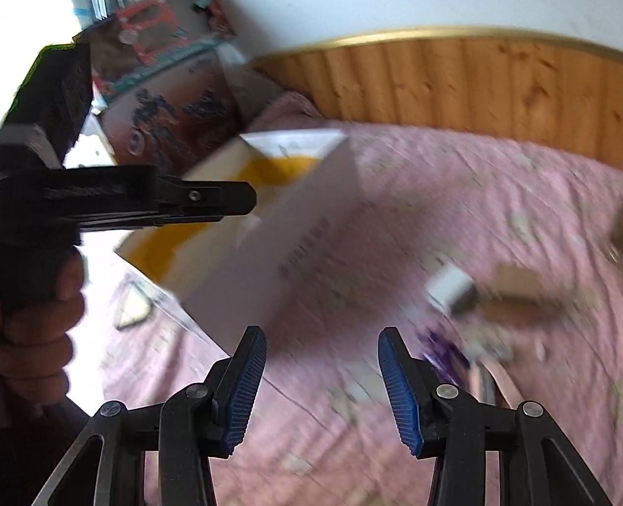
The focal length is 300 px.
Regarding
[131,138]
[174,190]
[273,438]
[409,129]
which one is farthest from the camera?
[131,138]

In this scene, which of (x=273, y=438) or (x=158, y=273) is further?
(x=158, y=273)

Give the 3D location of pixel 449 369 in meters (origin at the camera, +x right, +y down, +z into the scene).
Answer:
(0.119, 0.101, 0.226)

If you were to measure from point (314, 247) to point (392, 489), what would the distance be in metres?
0.281

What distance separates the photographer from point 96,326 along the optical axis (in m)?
0.449

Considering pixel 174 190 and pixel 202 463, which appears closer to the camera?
pixel 202 463

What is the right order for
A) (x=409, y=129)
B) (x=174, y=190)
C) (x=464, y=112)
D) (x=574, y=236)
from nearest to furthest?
1. (x=174, y=190)
2. (x=574, y=236)
3. (x=464, y=112)
4. (x=409, y=129)

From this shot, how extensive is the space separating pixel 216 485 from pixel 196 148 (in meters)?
0.877

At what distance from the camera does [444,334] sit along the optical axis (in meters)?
0.265

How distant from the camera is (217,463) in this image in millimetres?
229

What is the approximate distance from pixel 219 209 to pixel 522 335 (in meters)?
0.282

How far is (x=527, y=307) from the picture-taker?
215 millimetres

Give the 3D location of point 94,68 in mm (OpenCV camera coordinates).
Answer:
(-599, -503, 542)

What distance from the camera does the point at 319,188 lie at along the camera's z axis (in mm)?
354

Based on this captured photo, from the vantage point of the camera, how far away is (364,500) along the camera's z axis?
176mm

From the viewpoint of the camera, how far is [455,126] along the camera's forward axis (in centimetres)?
54.8

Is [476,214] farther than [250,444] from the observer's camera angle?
Yes

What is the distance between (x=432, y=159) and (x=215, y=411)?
0.535 m

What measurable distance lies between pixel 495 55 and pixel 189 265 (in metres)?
0.661

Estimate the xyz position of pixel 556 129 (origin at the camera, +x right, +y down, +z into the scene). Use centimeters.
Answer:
(45.0, -23.2, 38.2)

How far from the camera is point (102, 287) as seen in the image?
541 millimetres

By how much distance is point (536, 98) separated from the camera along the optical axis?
1.238ft

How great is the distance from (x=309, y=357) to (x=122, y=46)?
926mm
